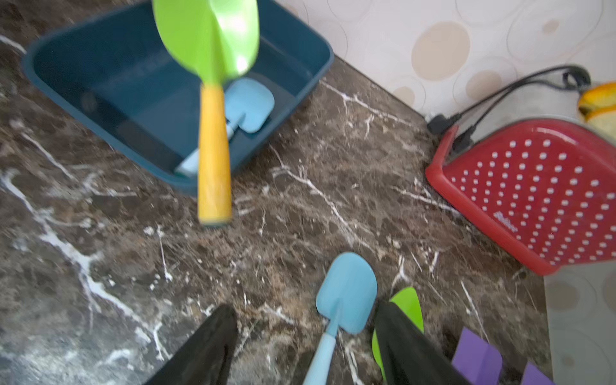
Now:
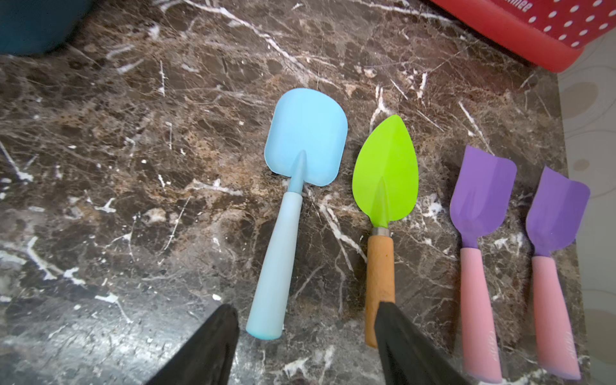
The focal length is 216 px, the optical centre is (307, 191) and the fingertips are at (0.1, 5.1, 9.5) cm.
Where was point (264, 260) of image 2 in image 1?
out of view
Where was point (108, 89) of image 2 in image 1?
[230, 224]
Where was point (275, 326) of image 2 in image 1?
out of view
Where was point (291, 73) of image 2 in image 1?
[343, 234]
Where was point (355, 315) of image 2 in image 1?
out of view
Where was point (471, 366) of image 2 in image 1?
out of view
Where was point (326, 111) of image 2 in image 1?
[363, 274]
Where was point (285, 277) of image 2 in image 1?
out of view
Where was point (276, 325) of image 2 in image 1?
out of view
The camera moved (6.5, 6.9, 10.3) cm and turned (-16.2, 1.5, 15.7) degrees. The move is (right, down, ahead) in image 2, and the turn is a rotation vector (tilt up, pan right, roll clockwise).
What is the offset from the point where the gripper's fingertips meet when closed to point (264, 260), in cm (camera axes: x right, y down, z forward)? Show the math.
Same point in image 1: out of view, so can't triangulate
Depth by eye ≈ 16.9 cm
Right of the camera ≈ -3.3 cm
Down from the camera ≈ 5.0 cm
Offset = (right, down, depth) - fingertips = (-3.3, 5.0, 16.9) - (0.1, 5.1, 9.5) = (-3.4, -0.1, 7.4) cm
Between the fingers? no
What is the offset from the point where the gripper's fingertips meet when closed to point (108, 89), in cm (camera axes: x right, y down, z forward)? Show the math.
Same point in image 1: (230, 224)
Lens distortion: small
Without the rotation = (230, 224) rotated by (16.2, -1.5, -15.7) degrees = (228, 184)
Shift in x = 228 - 108 = 120 px
Pixels from centre = 228 - 307 = -79 px
Depth = (focal length × move right - pixels from centre × move ahead) / shift = (216 × 6.5 - (-79) × 10.3) / 120 = (1404 - (-813.7)) / 120 = 2217.7 / 120 = 18.5 cm
Right of the camera ≈ -17.1 cm
Down from the camera ≈ -8.1 cm
Offset = (right, down, depth) - fingertips = (-17.1, -8.1, 18.5) - (0.1, 5.1, 9.5) = (-17.2, -13.2, 9.0) cm
Between the fingers? no
